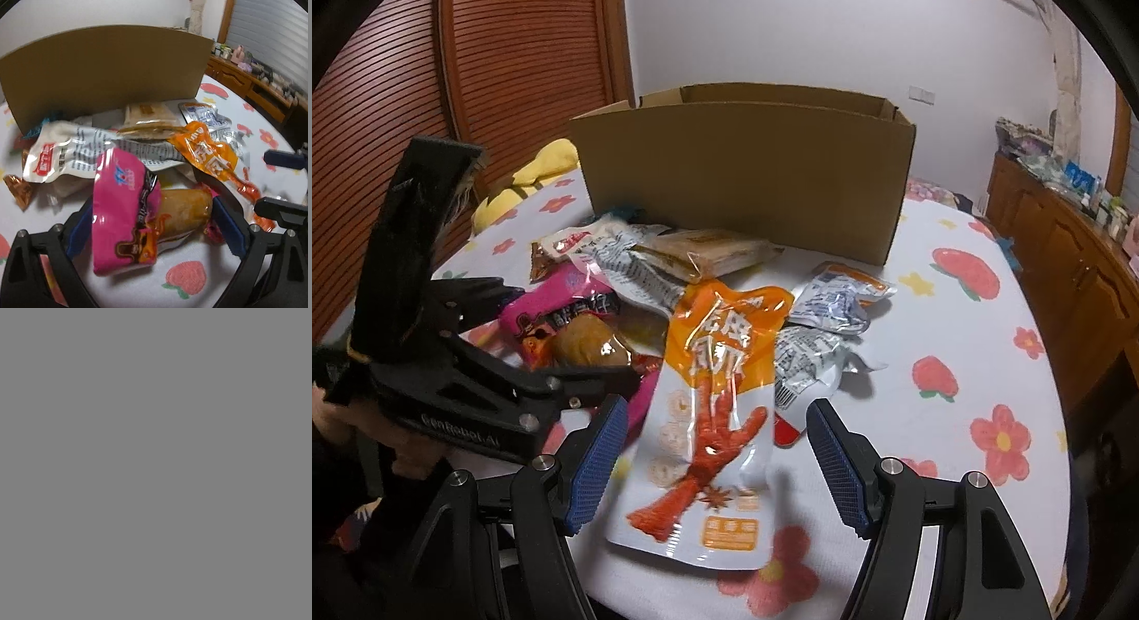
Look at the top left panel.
How far off is the open cardboard box at pixel 103,78 from whoever took this picture?
6.2 inches
The brown drumstick at pixel 129,209 and the long white packet at pixel 71,151: which one is nearer to the camera?
the brown drumstick
The long white packet at pixel 71,151 and the open cardboard box at pixel 103,78: distance?
4.0 inches
Is the gap between the camera and the spot at pixel 124,200 smaller than 1.3 inches? Answer yes or no.
no
From the camera's point of view, is the spot at pixel 171,213 more than 2 inches away? Answer yes or no.
yes
Which object, the spot at pixel 187,34 or the spot at pixel 175,262, has more distance to the camera?
the spot at pixel 187,34
Is the spot at pixel 33,192 more in the foreground than the spot at pixel 177,73? Answer yes or no.
yes
